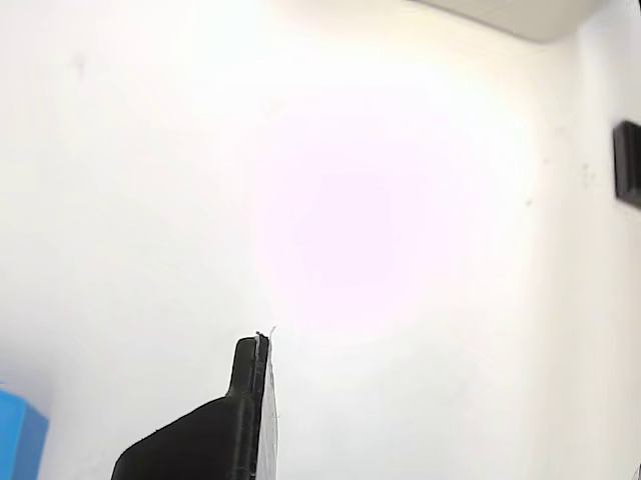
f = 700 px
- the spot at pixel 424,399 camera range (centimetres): 28.5
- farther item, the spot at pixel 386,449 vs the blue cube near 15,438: spot at pixel 386,449
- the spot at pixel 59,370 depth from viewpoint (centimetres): 25.1
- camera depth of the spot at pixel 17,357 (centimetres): 24.8
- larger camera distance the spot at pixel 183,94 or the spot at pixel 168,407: spot at pixel 183,94
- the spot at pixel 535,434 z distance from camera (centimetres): 29.1
